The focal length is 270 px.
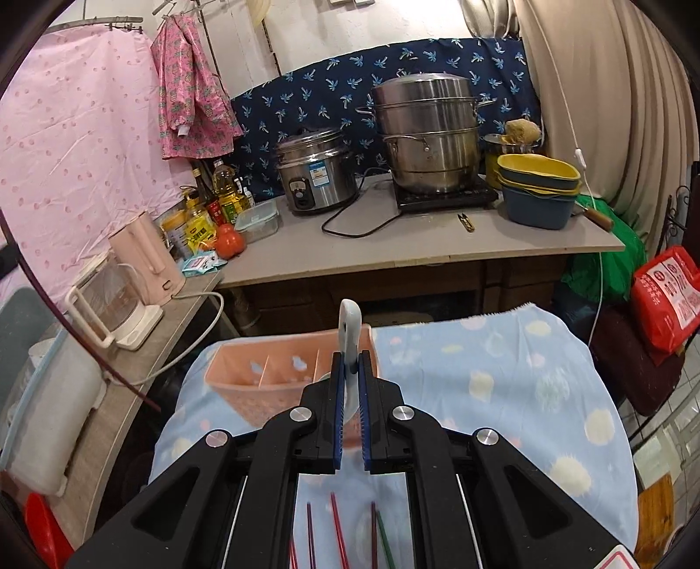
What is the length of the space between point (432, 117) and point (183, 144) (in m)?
0.901

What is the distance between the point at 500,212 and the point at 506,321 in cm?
37.4

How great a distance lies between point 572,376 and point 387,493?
0.276 metres

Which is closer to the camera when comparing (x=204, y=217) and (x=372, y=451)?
(x=372, y=451)

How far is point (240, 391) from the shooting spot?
0.249 metres

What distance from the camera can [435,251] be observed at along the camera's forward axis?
553 millimetres

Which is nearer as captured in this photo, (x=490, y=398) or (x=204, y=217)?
(x=490, y=398)

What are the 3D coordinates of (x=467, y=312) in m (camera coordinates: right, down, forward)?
(0.391, 0.061, 0.861)

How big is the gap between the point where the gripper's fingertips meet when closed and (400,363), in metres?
0.252

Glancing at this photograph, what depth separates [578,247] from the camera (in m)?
0.453

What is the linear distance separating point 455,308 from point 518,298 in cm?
27.0

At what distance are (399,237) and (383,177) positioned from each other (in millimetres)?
536

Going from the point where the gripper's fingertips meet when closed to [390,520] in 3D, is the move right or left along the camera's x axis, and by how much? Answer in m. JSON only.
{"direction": "right", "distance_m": 0.042}

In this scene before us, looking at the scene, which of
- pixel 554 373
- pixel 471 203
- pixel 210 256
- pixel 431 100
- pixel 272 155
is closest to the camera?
pixel 554 373

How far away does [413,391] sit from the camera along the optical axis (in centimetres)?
33.9

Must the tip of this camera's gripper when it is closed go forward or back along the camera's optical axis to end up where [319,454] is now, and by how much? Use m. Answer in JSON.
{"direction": "back", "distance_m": 0.067}

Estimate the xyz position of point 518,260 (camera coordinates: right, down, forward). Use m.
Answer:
(0.444, -0.090, 0.624)

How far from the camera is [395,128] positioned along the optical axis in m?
0.588

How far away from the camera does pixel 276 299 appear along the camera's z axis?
0.838m

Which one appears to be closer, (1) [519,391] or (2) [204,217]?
(1) [519,391]

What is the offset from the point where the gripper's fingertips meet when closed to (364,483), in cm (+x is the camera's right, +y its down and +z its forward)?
(1.3, 18.4, 13.1)

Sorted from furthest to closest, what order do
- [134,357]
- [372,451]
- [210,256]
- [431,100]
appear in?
[210,256] > [431,100] > [134,357] > [372,451]

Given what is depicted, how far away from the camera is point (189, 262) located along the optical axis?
29.28 inches

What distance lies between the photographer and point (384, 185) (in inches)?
37.57

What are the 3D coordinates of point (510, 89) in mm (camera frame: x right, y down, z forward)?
(548, -707, 614)

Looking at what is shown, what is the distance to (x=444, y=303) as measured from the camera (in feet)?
3.372

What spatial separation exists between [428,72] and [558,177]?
25.05 inches
